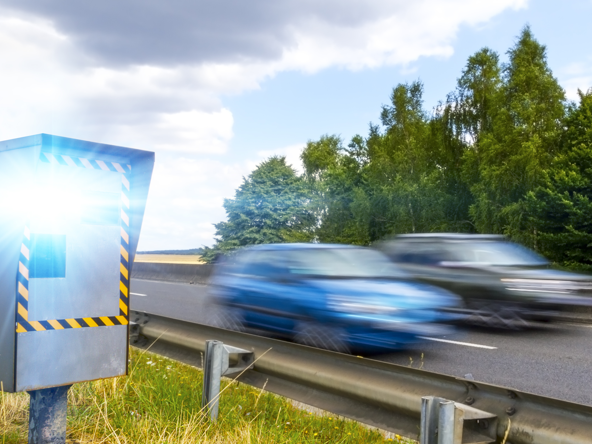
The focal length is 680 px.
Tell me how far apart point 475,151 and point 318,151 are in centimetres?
3121

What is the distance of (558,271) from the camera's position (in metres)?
11.6

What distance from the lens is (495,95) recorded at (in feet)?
155

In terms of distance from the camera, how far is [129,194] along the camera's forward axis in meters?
4.30

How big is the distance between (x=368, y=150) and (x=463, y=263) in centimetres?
5571

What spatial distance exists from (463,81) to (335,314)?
1940 inches

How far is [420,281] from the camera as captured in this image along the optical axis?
11.6 m

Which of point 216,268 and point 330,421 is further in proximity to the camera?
point 216,268

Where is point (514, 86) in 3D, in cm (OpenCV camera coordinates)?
(1508, -933, 4594)

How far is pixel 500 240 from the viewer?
39.9ft

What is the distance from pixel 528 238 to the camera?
40338 millimetres

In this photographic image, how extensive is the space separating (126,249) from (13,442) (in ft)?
4.38

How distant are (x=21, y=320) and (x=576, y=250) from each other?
38.3 meters

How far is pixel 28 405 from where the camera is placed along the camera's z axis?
4.81 meters

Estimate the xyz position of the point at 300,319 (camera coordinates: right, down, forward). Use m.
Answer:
(0.06, 1.21, 8.49)

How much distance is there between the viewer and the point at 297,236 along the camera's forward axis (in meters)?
57.7

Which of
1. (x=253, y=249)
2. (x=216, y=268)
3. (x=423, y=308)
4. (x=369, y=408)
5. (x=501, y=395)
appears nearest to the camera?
(x=501, y=395)

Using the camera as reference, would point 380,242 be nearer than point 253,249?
No

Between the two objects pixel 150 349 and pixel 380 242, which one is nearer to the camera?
pixel 150 349

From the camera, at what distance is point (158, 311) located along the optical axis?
1604 centimetres

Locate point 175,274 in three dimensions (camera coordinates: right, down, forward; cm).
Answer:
(-560, 248, 3243)

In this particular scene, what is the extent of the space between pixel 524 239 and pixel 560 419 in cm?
4016

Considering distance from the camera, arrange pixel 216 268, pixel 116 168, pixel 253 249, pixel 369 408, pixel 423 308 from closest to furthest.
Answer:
pixel 369 408
pixel 116 168
pixel 423 308
pixel 253 249
pixel 216 268
